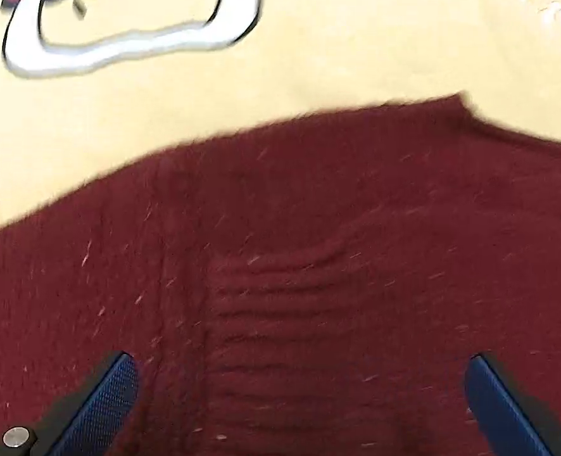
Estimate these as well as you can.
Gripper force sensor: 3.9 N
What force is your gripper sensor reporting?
My gripper force sensor is reporting 3.9 N.
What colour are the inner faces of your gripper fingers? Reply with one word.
Blue
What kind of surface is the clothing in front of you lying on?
It is lying on a pale yellow surface with a printed design partly visible at the top.
Can you tell how far the dark red knit sweater at pixel (x=296, y=256) is from the camera?
~168 mm
How far is the point at (x=553, y=324) from me, looking through this camera?
~156 mm
Let me know whether the yellow bed cover at pixel (x=359, y=54) is farther from the camera than 200 mm.
yes
Between the point at (x=215, y=244) and the yellow bed cover at pixel (x=359, y=54), what's the distance?
~177 mm
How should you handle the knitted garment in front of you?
Pinch a fold of the fabric gently and lift it slowly so the knit doesn't snag or stretch.
